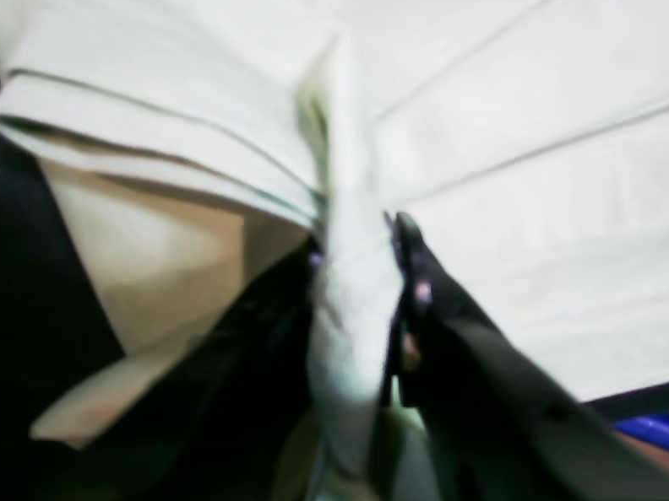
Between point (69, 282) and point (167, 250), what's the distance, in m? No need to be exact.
0.04 meters
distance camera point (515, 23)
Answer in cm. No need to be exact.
14 centimeters
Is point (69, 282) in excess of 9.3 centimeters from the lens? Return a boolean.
True
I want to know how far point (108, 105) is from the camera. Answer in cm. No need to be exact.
12 centimeters
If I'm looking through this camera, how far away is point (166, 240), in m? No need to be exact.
0.16 meters
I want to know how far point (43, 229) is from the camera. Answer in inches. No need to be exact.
6 inches
